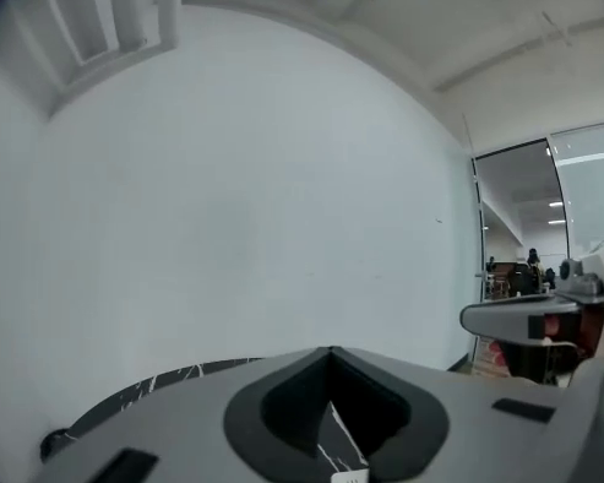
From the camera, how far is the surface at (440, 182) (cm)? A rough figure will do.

117 cm.

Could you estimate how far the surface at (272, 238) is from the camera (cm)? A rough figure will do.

66 cm.

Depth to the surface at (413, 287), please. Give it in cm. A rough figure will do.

92 cm.

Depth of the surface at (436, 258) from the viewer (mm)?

1040 mm.

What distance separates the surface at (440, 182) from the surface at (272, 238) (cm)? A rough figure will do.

135 cm.

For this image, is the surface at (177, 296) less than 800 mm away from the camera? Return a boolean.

True

